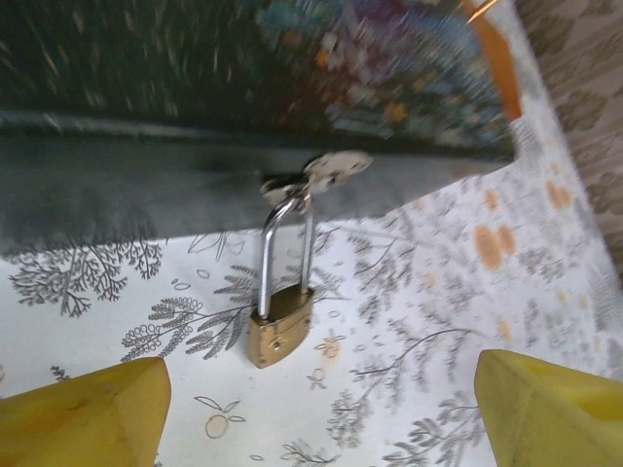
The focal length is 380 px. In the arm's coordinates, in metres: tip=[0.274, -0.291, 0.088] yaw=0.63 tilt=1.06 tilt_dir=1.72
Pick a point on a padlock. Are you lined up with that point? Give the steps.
Padlock: at (280, 329)
Going straight down, the gripper lands at: (205, 385)
Gap right in the picture ~ 0.018 m
Gap up in the picture ~ 0.019 m
Picture right, in the arm's axes = (cos(yaw), sin(yaw)) = (cos(0.63), sin(0.63)) = (0.808, 0.589)
Picture up, in the arm's axes = (-sin(yaw), cos(yaw)) = (-0.589, 0.808)
Move = gap right * picture right + gap up * picture up = 0.018 * (0.808, 0.589) + 0.019 * (-0.589, 0.808) = (0.003, 0.026) m
Target = tip + move = (0.274, -0.291) + (0.003, 0.026) = (0.277, -0.265) m
Distance to move = sqrt(0.003**2 + 0.026**2) = 0.026 m
Lined up (within 0.02 m)? 0.026 >= 0.02, so no
